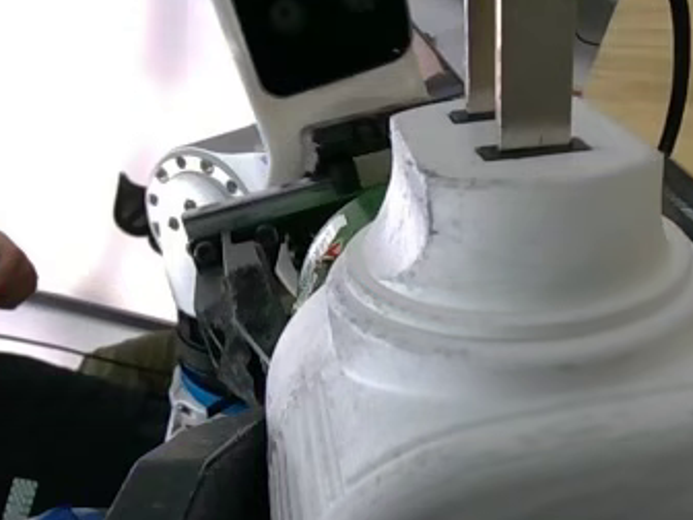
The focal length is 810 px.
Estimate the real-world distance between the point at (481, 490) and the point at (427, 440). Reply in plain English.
The distance from the point at (481, 490) to the point at (427, 440) is 0.2 inches.
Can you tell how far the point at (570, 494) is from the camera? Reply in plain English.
The point at (570, 494) sits 2.5 inches from the camera.
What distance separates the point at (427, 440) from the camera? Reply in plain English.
Measured from the camera, the point at (427, 440) is 2.5 inches away.
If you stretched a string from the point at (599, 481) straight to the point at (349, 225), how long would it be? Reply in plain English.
A straight line from the point at (599, 481) to the point at (349, 225) would be 4.6 inches long.
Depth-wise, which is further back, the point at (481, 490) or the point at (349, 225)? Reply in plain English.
Given the point at (481, 490) and the point at (349, 225), the farther one from the lens is the point at (349, 225).
